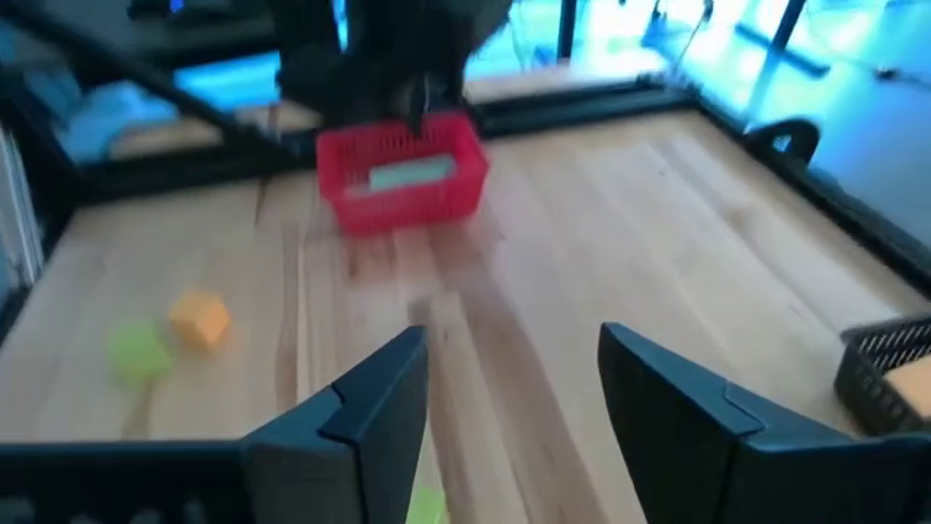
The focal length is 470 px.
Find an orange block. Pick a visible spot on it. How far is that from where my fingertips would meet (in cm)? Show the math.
Where the fingertips would meet: at (521, 345), depth ≈ 10.9 cm
Orange block: at (198, 318), depth ≈ 34.6 cm
Ahead = object depth − fingertip depth = 34.6 − 10.9 = 23.7 cm
Right of the fingertips ≈ -21.5 cm
Down from the fingertips ≈ 2.1 cm
Total distance = √(ahead² + right² + down²) = √(23.7² + (-21.5)² + 2.1²) = 32.1 cm
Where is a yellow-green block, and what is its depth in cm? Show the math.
Location: (137, 351)
Edges: (123, 324), (151, 379)
Size in the image = √((151 − 123)² + (379 − 324)²) = 62 px
True size ≈ 4.5 cm
Depth = focal length × true size ÷ size in the image = 470 × 4.5 ÷ 62 = 34.1 cm
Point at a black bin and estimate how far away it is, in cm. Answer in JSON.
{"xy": [888, 344], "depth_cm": 31.1}
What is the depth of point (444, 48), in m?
0.327
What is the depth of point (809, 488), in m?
0.046
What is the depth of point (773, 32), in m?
3.067
